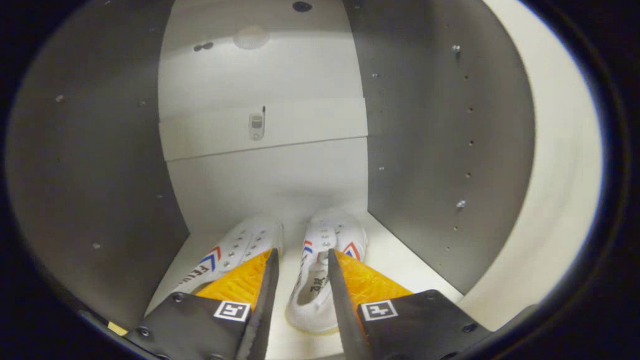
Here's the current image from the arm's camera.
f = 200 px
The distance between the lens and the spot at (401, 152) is 24.3 centimetres.
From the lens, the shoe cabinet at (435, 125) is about 17.3 centimetres away.
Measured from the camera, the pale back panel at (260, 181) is 31.5 centimetres away.
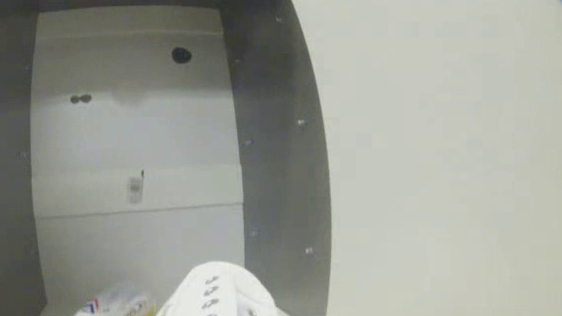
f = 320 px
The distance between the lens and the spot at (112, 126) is 45.9 centimetres.
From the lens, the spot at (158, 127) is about 49.4 centimetres away.
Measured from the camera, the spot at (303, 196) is 37.6 centimetres away.
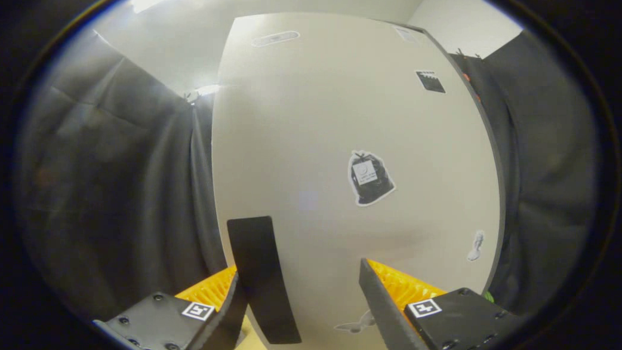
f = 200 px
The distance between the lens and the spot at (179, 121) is 81.8 centimetres.
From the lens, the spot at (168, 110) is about 72.0 centimetres away.
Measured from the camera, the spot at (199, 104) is 100.3 centimetres away.
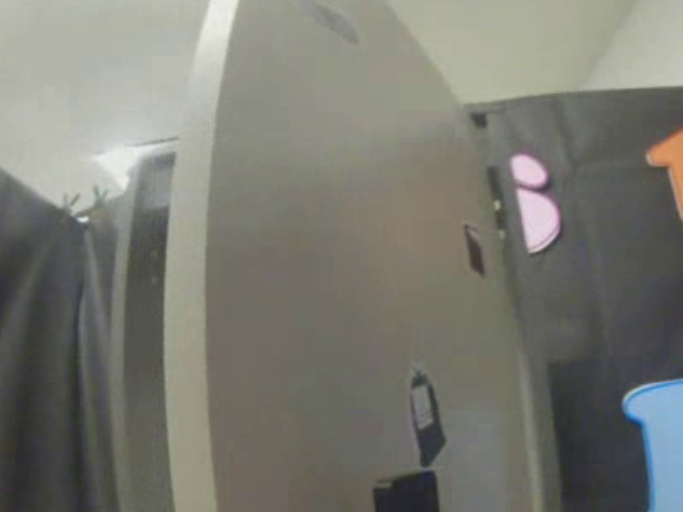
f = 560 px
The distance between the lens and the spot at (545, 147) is 98.6 centimetres.
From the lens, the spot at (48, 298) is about 115.3 centimetres away.
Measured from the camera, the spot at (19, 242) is 109.6 centimetres away.
